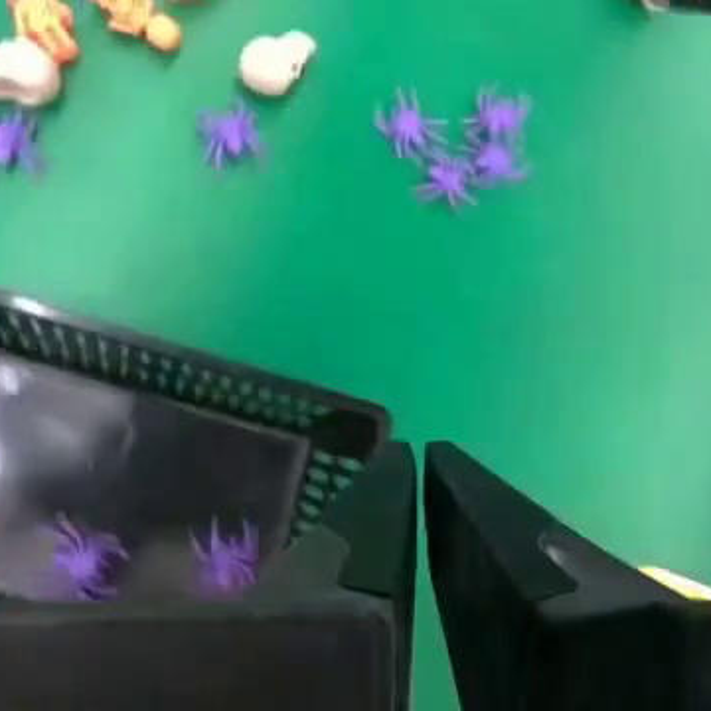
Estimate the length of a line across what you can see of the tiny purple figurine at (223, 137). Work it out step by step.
Actual size ≈ 2.2 cm
Edge pixels: (205, 144), (256, 127)
Size in pixels = √((256 - 205)² + (144 - 127)²) = 54 px
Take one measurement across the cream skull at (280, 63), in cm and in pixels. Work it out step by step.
Actual size ≈ 2.3 cm
Edge pixels: (248, 43), (299, 74)
Size in pixels = √((299 - 248)² + (74 - 43)²) = 60 px
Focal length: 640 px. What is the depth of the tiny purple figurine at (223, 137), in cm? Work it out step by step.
Distance from the camera = focal length · actual size / size in pixels = 640 · 2.2 / 54 = 26.1 cm
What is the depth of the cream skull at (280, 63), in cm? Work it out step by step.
Distance from the camera = focal length · actual size / size in pixels = 640 · 2.3 / 60 = 24.5 cm
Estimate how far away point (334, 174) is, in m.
0.280
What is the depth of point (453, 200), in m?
0.295
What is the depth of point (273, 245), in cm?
27.0
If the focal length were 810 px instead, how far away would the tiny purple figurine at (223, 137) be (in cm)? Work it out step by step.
Distance from the camera = focal length · actual size / size in pixels = 810 · 2.2 / 54 = 33.0 cm
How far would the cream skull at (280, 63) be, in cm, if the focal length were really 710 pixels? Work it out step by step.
Distance from the camera = focal length · actual size / size in pixels = 710 · 2.3 / 60 = 27.2 cm
